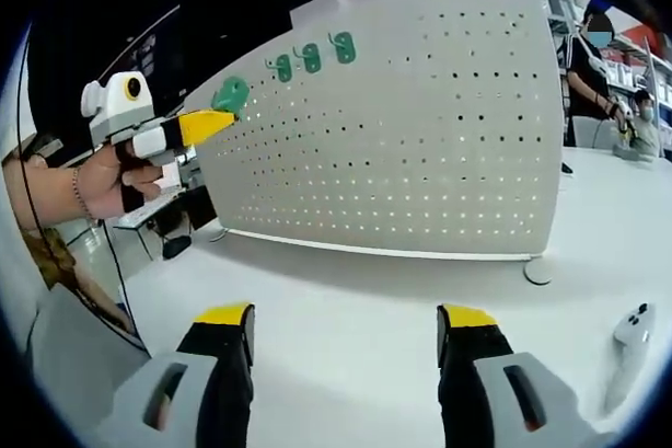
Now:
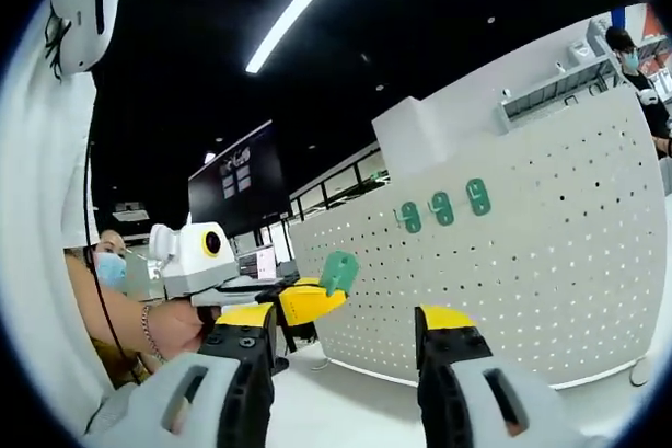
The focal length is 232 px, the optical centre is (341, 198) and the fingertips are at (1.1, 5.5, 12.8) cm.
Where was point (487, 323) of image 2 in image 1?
[372, 186]
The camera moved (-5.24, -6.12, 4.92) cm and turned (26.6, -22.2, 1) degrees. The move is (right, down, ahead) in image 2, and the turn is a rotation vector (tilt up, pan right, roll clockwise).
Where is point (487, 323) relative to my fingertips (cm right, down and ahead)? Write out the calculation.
Same point in image 1: (372, 186)
Lens distortion: too large to triangulate
Depth: about 23.3 cm
Right of the camera: about 19.7 cm
Down from the camera: about 16.8 cm
From the fingertips = (right, down, depth) - fingertips = (19.7, 16.8, 23.3) - (1.1, 5.5, 12.8) = (18.6, 11.3, 10.5) cm
Between the fingers? no
